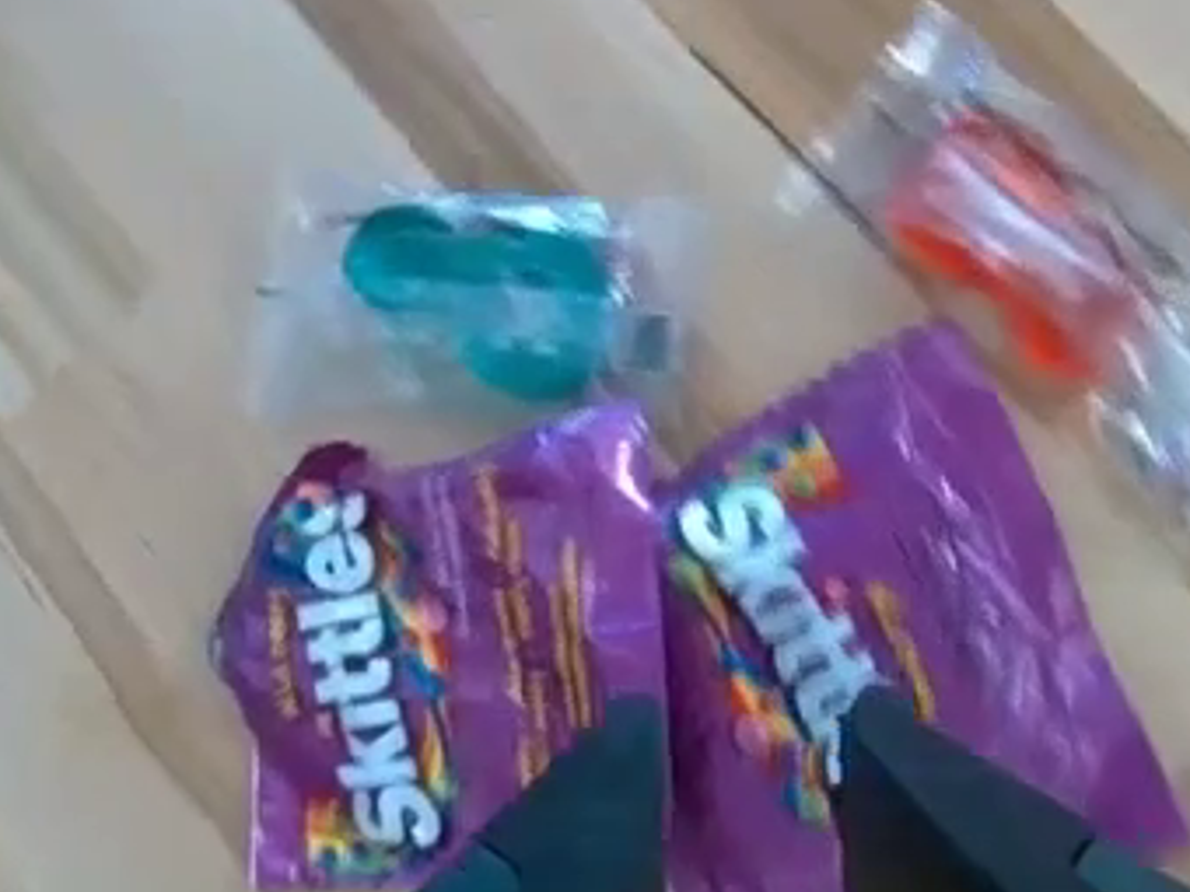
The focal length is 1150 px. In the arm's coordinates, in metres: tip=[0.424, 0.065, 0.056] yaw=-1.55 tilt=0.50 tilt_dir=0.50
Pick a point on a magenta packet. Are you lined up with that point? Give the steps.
Magenta packet: pixel (442, 617)
Where the gripper would land: (818, 709)
Gap right in the picture: about -0.057 m
Gap up in the picture: about 0.013 m
Picture right, in the arm's axes = (cos(yaw), sin(yaw)) = (cos(-1.55), sin(-1.55)) = (0.021, -1.000)
Picture up, in the arm's axes = (-sin(yaw), cos(yaw)) = (1.000, 0.021)
Move = gap right * picture right + gap up * picture up = -0.057 * (0.021, -1.000) + 0.013 * (1.000, 0.021) = (0.012, 0.057) m
Target = tip + move = (0.424, 0.065) + (0.012, 0.057) = (0.436, 0.122) m
Length of the move = sqrt(0.012^2 + 0.057^2) = 0.058 m
Lined up (within 0.02 m)? 0.058 >= 0.02, so no
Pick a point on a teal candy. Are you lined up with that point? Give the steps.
Teal candy: pixel (460, 278)
Where the gripper would land: (818, 709)
Gap right in the picture: about -0.055 m
Gap up in the picture: about 0.066 m
Picture right, in the arm's axes = (cos(yaw), sin(yaw)) = (cos(-1.55), sin(-1.55)) = (0.021, -1.000)
Picture up, in the arm's axes = (-sin(yaw), cos(yaw)) = (1.000, 0.021)
Move = gap right * picture right + gap up * picture up = -0.055 * (0.021, -1.000) + 0.066 * (1.000, 0.021) = (0.065, 0.056) m
Target = tip + move = (0.424, 0.065) + (0.065, 0.056) = (0.489, 0.121) m
Length of the move = sqrt(0.065^2 + 0.056^2) = 0.086 m
Lined up (within 0.02 m)? 0.086 >= 0.02, so no
